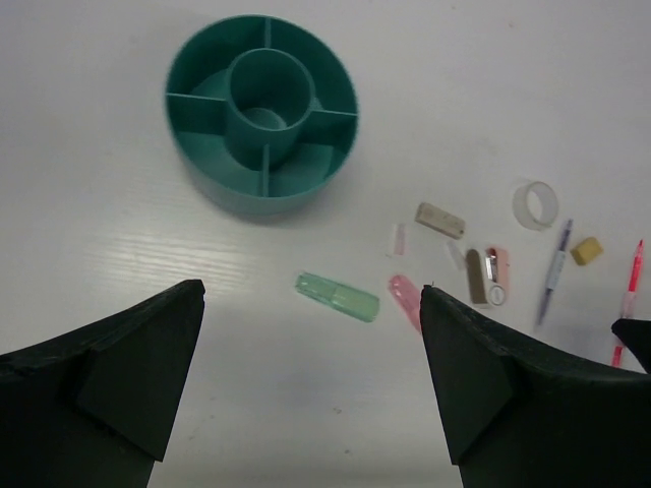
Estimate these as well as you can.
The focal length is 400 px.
Find the left/right offset of the teal container near <260, 101> relative to the tips of the gripper. No need to be exact.
Answer: Left: 5 centimetres
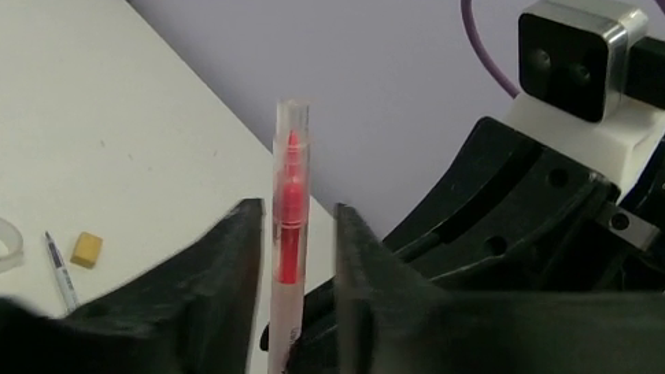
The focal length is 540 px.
Find the left/right offset of the small yellowish block near <89, 244> relative to the tips of the gripper. No need to be exact.
Answer: Left: 22 centimetres
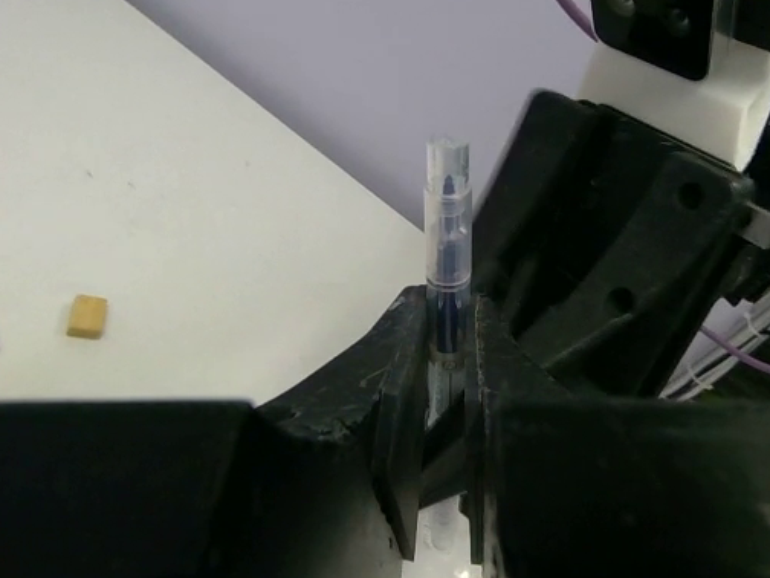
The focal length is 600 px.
Find the left/right offset of the small tan block near <86, 321> relative to the tips of the gripper. No need to be exact.
Answer: Left: 29 centimetres
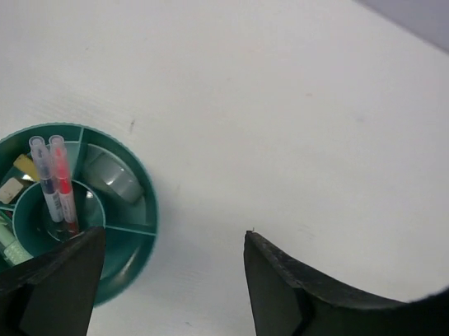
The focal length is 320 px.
Find the left/right offset of the teal organiser cup near <114, 197> relative to the tips of the gripper. No need to be exact.
Answer: Left: 6 centimetres
